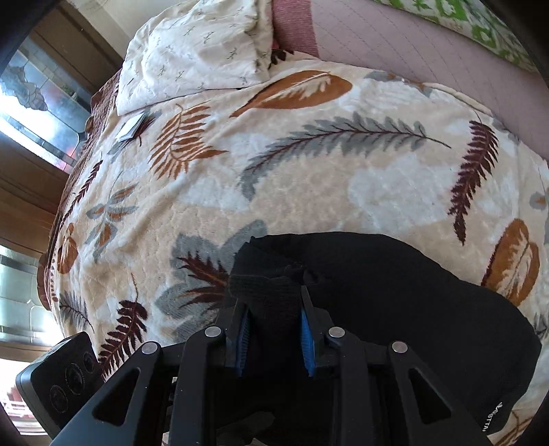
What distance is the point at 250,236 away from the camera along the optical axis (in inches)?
7.98

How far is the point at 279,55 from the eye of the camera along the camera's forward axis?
274 mm

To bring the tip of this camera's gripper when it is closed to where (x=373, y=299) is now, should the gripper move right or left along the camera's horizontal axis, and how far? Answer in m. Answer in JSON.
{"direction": "right", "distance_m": 0.074}

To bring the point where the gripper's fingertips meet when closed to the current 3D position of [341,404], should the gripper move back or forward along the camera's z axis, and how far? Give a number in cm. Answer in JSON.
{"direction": "back", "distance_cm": 8.7}

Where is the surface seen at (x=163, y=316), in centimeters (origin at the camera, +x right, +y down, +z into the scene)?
(-11.8, 8.8, 19.8)

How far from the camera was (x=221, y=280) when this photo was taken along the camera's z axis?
197 mm

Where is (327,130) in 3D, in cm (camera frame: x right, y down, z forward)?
(6.4, -12.1, 21.4)

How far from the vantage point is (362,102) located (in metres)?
0.21

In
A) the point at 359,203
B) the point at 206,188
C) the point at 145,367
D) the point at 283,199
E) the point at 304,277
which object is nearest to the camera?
the point at 145,367

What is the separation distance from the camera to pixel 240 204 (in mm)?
216

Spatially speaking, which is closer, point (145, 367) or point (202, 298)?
point (145, 367)

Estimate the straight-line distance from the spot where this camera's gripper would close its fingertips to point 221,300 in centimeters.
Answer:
8.2

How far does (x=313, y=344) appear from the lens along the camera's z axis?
7.1 centimetres

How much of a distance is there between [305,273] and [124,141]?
43.2 centimetres

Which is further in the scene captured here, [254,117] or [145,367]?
[254,117]

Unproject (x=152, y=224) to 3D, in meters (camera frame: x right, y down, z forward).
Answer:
(-0.150, -0.015, 0.237)

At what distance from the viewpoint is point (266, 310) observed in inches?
4.27

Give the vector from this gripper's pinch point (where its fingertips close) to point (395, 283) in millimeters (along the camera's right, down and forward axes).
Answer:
(90, -2, 4)

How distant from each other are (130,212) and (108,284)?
11.0 cm

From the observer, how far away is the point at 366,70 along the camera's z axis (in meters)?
0.23

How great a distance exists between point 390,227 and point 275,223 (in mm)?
108

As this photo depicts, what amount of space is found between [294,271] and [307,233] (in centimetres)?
5.1

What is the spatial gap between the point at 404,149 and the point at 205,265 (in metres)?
0.25

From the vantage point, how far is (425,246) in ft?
0.51

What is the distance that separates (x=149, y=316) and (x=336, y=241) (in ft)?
0.71

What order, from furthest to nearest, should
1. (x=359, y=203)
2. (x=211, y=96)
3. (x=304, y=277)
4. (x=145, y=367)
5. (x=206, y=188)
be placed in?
(x=211, y=96), (x=206, y=188), (x=359, y=203), (x=304, y=277), (x=145, y=367)

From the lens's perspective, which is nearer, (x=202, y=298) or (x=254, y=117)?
(x=202, y=298)
